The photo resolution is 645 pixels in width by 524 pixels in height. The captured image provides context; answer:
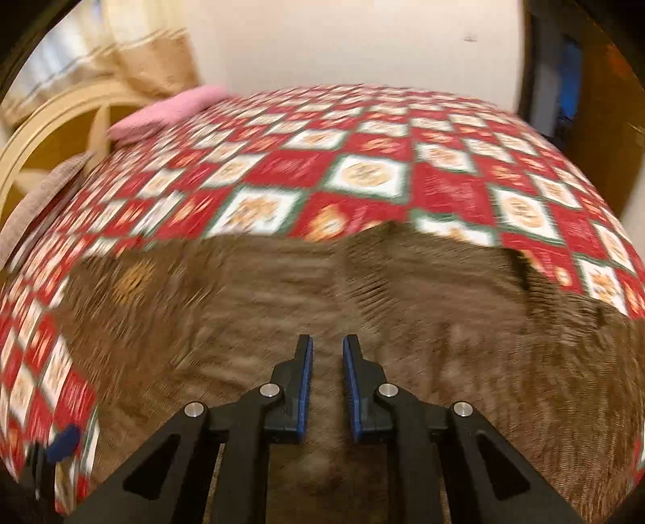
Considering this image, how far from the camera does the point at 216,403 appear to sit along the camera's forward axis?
4.51 inches

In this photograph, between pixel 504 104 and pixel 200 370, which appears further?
pixel 504 104

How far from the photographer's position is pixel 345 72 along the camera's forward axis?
127.8 cm

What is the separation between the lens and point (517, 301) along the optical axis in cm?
13.4

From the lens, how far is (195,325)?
0.468ft

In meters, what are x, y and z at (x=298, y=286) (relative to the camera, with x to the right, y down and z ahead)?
(-0.017, 0.005, 0.160)

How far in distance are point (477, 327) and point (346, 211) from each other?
140 millimetres

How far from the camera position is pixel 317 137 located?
0.332m

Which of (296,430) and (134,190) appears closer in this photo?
(296,430)

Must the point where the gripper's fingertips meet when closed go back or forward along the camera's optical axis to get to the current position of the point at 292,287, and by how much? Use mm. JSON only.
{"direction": "forward", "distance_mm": 31}

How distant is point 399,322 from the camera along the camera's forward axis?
0.139 meters

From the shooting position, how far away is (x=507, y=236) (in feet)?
0.578

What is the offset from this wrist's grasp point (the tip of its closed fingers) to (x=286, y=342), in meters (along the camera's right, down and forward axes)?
(-0.023, -0.001, 0.008)

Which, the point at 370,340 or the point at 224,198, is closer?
the point at 370,340

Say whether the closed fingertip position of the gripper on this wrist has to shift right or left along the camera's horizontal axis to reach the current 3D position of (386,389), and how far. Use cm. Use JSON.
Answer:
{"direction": "right", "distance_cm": 1.9}

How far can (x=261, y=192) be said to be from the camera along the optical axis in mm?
244

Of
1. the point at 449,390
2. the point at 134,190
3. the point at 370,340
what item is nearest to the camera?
the point at 449,390

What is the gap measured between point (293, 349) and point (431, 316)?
8.3 centimetres

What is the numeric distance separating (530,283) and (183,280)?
0.856 feet

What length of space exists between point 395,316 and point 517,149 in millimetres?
440

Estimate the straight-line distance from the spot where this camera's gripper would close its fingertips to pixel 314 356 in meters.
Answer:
0.009

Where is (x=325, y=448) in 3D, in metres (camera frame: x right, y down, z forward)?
(0.000, 0.080, 0.098)

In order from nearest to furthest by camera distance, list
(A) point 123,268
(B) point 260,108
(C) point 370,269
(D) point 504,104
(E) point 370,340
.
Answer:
(E) point 370,340, (C) point 370,269, (A) point 123,268, (B) point 260,108, (D) point 504,104

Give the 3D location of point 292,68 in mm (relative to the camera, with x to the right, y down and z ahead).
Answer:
(-229, -1479, 1278)

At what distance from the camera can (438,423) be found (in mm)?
62

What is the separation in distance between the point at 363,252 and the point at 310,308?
54mm

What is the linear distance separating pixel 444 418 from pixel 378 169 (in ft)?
0.824
